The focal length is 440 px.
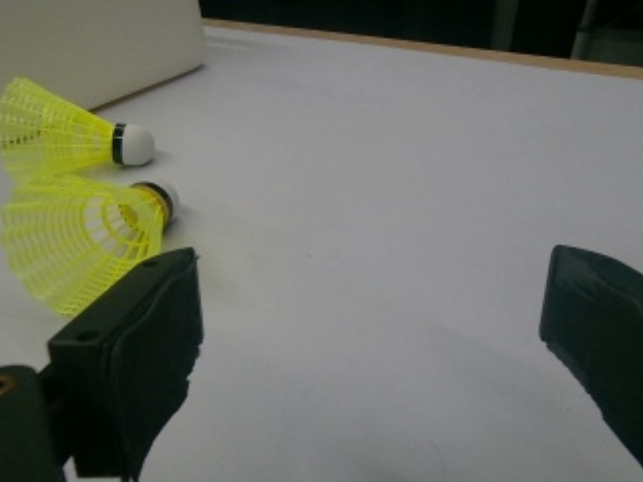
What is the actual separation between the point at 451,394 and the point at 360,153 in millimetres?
178

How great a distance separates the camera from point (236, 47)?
20.14 inches

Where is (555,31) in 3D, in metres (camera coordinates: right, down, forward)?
(0.786, -0.706, 1.432)

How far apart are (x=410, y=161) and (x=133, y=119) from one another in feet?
0.76

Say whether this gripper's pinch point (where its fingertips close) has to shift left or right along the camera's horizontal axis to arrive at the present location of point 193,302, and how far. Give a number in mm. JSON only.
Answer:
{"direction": "left", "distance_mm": 37}

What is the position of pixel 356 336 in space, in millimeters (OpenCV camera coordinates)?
(14, 38, 172)

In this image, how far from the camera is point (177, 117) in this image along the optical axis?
1.171 feet

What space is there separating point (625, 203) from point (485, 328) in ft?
0.41

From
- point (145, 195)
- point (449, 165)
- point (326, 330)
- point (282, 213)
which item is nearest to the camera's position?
point (326, 330)

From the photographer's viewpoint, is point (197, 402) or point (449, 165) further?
point (449, 165)

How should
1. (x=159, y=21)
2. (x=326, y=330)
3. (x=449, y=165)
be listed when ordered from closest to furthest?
(x=326, y=330)
(x=449, y=165)
(x=159, y=21)

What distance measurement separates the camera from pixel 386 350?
0.543 ft

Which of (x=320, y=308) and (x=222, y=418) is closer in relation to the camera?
(x=222, y=418)

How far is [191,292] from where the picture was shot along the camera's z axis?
3.38 inches

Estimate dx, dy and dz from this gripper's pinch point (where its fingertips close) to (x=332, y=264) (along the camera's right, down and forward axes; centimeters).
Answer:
(-0.7, 0.4, 9.3)

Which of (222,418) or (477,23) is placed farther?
(477,23)

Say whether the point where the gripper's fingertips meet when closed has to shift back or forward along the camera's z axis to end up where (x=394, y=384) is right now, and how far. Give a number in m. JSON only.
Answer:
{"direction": "forward", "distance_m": 0.041}

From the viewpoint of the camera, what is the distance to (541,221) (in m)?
0.22

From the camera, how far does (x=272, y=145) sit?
307 mm

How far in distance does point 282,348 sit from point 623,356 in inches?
4.69

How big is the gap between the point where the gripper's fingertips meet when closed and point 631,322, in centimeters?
5.7

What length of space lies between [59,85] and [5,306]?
0.22 metres

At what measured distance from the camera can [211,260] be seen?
0.21 m

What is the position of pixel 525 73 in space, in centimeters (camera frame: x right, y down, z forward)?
(18.4, -15.1, 38.6)

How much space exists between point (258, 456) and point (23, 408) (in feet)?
0.32

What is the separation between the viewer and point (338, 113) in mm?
342

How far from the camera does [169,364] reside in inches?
3.00
